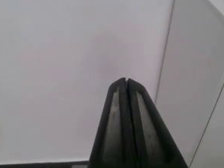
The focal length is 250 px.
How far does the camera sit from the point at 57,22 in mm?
644

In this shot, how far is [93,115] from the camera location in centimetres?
85.3

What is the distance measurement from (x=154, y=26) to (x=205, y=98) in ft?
0.934

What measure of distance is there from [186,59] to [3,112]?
604 millimetres

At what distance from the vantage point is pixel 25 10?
2.027 ft

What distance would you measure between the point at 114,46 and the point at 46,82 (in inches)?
9.30

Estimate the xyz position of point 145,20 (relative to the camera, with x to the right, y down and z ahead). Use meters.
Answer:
(0.086, -0.167, 0.662)

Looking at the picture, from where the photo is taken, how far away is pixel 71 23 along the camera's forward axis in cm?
65.0

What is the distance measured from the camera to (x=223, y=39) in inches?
15.77

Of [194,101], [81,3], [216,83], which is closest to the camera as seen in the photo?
[216,83]

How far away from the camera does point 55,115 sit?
0.839m

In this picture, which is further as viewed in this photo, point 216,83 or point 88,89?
point 88,89

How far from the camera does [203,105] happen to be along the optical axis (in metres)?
0.475

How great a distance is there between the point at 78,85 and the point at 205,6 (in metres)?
0.443

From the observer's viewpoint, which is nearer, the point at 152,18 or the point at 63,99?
the point at 152,18

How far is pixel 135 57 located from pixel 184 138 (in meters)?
0.273

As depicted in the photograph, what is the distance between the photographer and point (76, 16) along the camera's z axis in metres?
0.640

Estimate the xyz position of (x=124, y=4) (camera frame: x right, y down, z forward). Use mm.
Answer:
(29, -200, 636)

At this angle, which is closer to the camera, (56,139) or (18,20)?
(18,20)

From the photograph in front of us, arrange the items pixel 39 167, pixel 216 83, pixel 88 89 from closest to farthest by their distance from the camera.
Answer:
1. pixel 216 83
2. pixel 88 89
3. pixel 39 167

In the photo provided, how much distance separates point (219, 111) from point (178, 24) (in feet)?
0.820

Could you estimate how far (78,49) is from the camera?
2.286ft

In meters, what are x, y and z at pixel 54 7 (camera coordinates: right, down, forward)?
(-0.143, -0.190, 0.620)
